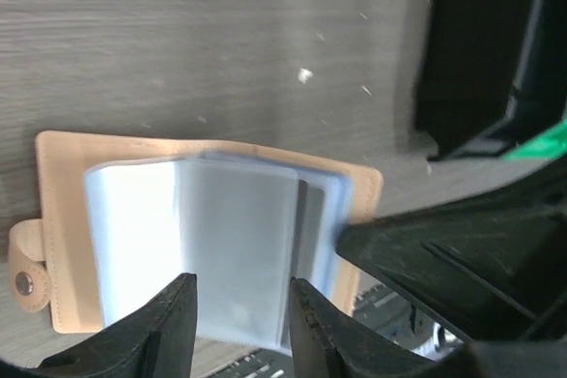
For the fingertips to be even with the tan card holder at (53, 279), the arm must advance 2.9 centimeters.
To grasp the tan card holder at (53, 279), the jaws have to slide left.
